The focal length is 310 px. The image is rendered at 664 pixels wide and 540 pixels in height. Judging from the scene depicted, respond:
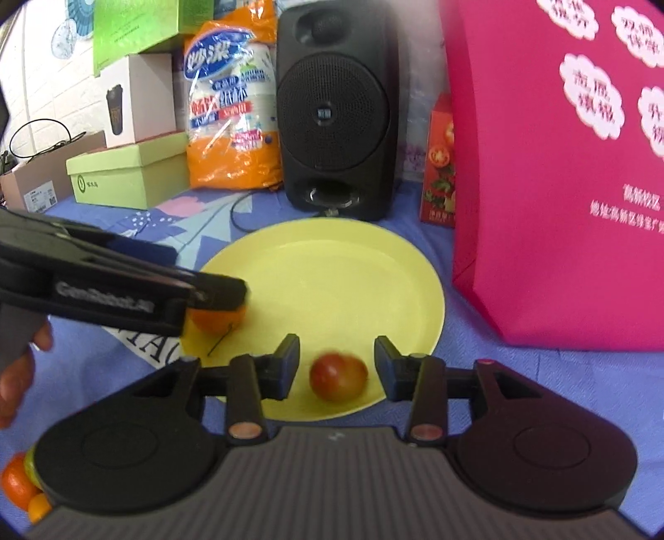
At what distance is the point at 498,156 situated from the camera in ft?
0.494

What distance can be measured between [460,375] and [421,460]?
0.044m

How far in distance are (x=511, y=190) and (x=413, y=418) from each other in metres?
0.145

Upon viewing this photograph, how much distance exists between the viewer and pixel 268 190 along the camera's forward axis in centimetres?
38.0

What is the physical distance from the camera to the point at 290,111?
27.4 cm

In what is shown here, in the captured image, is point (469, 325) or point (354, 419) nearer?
point (354, 419)

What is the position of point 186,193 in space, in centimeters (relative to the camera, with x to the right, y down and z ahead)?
(-21.0, -10.2, 39.6)

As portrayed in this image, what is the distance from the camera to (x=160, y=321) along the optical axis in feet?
0.359

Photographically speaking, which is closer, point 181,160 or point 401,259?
point 401,259

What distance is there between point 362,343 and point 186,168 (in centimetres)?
37.0

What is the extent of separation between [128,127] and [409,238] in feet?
1.437

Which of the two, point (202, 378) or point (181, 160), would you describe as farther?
point (181, 160)

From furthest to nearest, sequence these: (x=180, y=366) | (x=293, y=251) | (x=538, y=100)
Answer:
(x=293, y=251), (x=538, y=100), (x=180, y=366)

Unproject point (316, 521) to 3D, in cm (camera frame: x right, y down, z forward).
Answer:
(-0.3, 3.8, 3.4)

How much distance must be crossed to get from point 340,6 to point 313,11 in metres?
0.028

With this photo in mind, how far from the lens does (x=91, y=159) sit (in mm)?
359

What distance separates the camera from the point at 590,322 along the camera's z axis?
0.496 feet

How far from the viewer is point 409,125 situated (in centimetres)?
36.2

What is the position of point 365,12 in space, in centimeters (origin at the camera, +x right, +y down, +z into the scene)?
(2.7, -22.1, 20.1)

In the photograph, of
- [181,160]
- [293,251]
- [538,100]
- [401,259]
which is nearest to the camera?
[538,100]

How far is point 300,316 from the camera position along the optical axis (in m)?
0.210

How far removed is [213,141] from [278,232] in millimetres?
190

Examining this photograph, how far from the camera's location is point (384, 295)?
219mm
